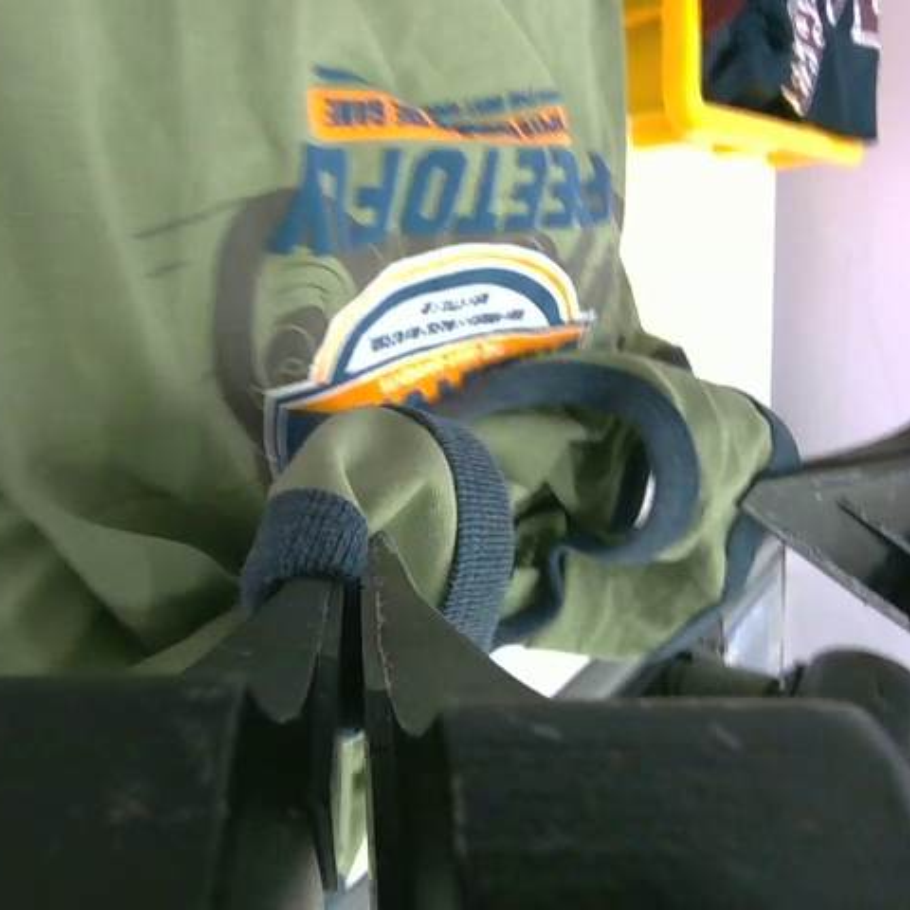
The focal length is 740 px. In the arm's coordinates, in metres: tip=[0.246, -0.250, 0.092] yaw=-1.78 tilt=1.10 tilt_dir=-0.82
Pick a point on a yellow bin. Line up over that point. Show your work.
Yellow bin: at (668, 109)
Spot straight below the gripper: (193, 525)
Error right in the image ≈ 0.218 m
Error up in the image ≈ 0.157 m
Image right, in the arm's axes = (cos(yaw), sin(yaw)) = (cos(-1.78), sin(-1.78)) = (-0.208, -0.978)
Image up, in the arm's axes = (-sin(yaw), cos(yaw)) = (0.978, -0.208)
Move = error right × image right + error up × image up = 0.218 × (-0.208, -0.978) + 0.157 × (0.978, -0.208) = (0.108, -0.246) m
New position = tip + move = (0.246, -0.250) + (0.108, -0.246) = (0.354, -0.496) m
Distance to move = √(0.108² + (-0.246)²) = 0.269 m
Lined up before moving (within 0.02 m)? 0.269 ≥ 0.02, so no
